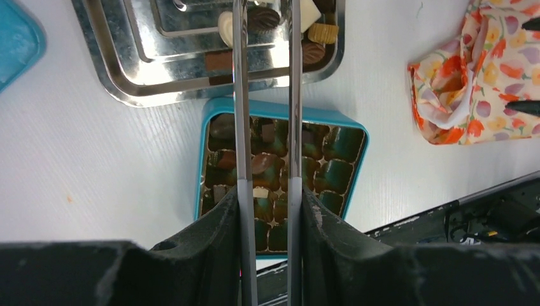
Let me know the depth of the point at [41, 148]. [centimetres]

28.7 centimetres

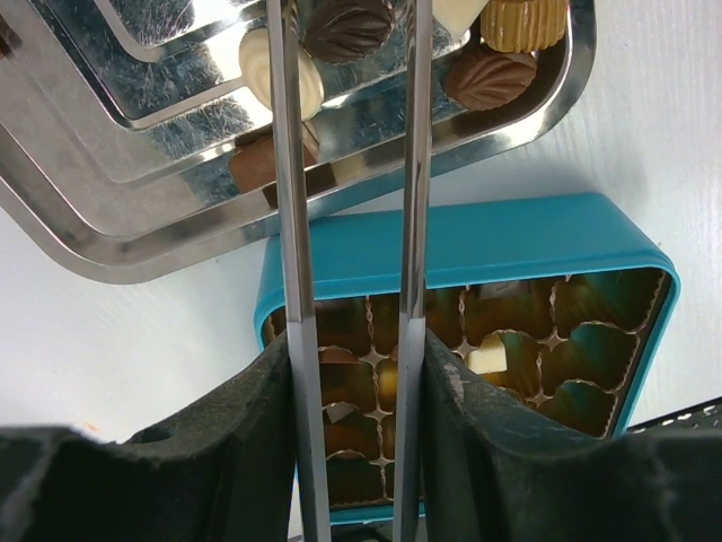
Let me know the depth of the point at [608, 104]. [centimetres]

21.6 centimetres

